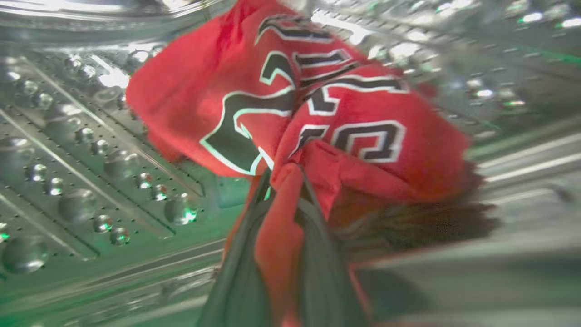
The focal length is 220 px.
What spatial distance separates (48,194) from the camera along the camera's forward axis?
0.608ft

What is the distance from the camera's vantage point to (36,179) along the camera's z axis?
0.186 m

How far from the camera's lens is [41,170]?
188 mm

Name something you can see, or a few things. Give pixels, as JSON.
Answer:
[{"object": "lettered garment", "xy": [318, 114]}]

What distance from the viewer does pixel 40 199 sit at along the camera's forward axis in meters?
0.184
